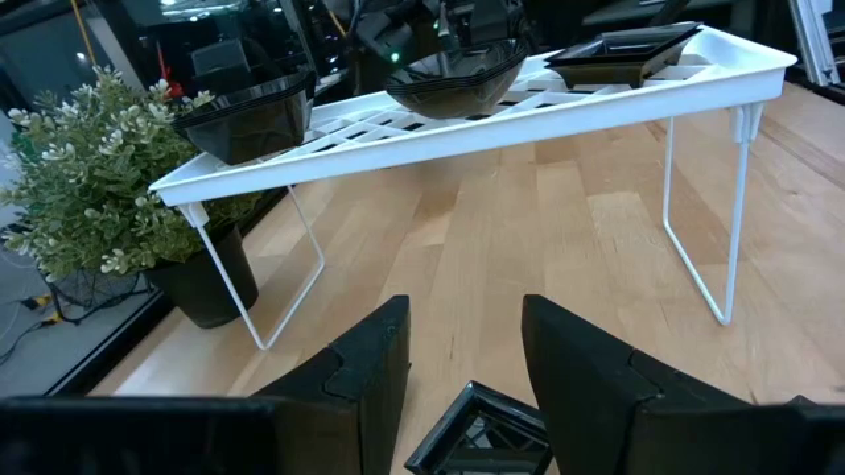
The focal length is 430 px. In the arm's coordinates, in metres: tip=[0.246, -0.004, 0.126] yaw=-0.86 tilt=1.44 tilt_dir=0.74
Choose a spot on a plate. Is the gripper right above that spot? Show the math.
Plate: pixel (482, 429)
Spot straight below the gripper: below the picture
Error right in the picture ~ -0.009 m
Error up in the picture ~ 0.072 m
Picture right, in the arm's axes = (cos(yaw), sin(yaw)) = (cos(-0.86), sin(-0.86)) = (0.652, -0.758)
Picture up, in the arm's axes = (-sin(yaw), cos(yaw)) = (0.758, 0.652)
Move = error right * picture right + error up * picture up = -0.009 * (0.652, -0.758) + 0.072 * (0.758, 0.652) = (0.049, 0.054) m
Goal = tip + move = (0.246, -0.004) + (0.049, 0.054) = (0.295, 0.050) m
Length of the move = sqrt(0.049**2 + 0.054**2) = 0.073 m
Lined up (within 0.02 m)? 0.073 >= 0.02, so no
